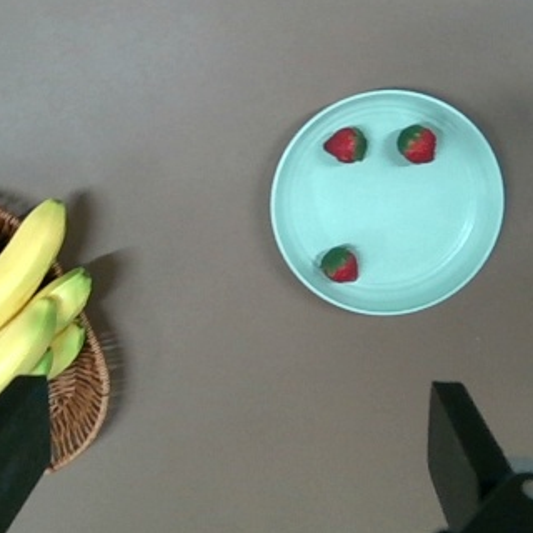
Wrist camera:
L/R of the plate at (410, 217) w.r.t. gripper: right
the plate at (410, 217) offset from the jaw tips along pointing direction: 41cm
